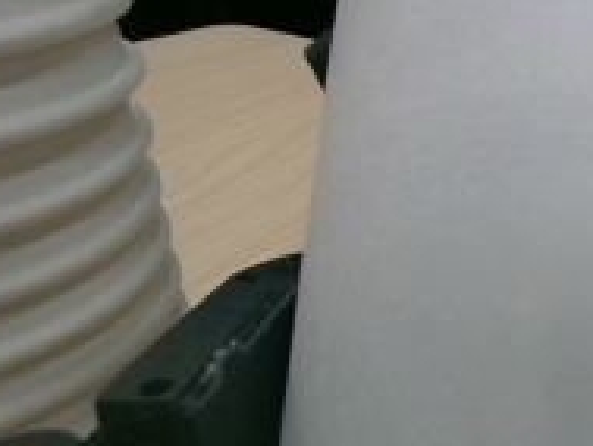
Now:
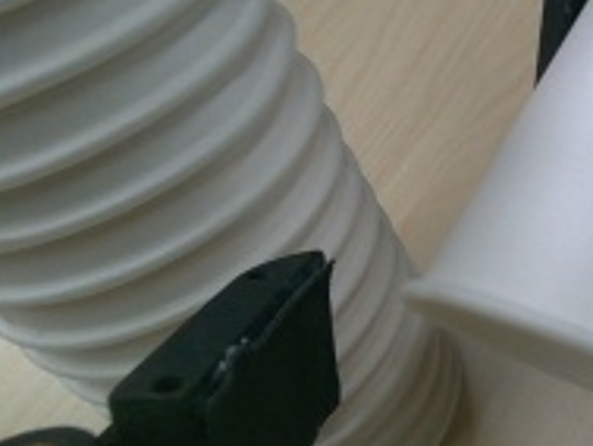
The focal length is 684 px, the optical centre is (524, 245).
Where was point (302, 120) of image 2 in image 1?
[85, 95]
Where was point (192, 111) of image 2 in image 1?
out of view
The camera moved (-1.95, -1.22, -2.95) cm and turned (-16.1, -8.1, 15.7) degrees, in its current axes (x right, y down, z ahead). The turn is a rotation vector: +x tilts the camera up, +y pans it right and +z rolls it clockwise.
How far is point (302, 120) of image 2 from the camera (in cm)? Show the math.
In image 1: (85, 95)
Lens distortion: small
Corrected for the turn = (85, 95) rotated by (16.1, 8.1, -15.7) degrees = (134, 17)
Disparity in x = 134 - 302 = -168 px
Pixels from centre = 134 - 524 = -390 px
Depth = (focal length · move right - pixels from centre · move ahead) / disparity = (684 · (-1.95) - (-390) · (-2.95)) / (-168) = (-1333.8 - 1150.5) / (-168) = -2484.3 / (-168) = 14.8 cm
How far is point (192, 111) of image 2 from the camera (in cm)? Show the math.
In image 1: out of view, so can't triangulate
Estimated depth ≈ 12.0 cm
